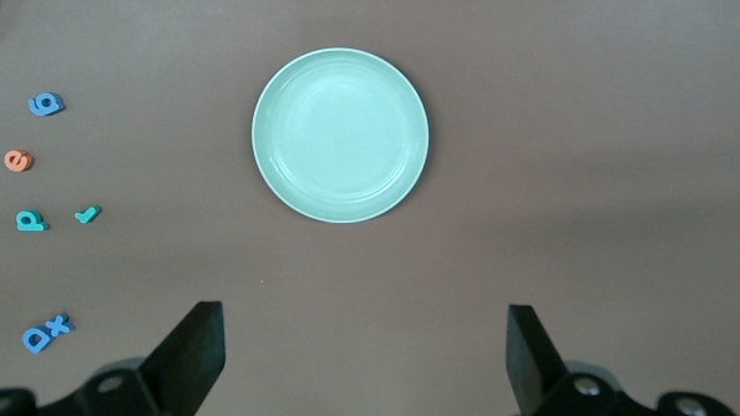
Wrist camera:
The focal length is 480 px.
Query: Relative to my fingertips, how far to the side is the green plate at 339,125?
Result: 57 millimetres to the left.
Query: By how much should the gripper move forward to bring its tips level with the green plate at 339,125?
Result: About 401 millimetres.
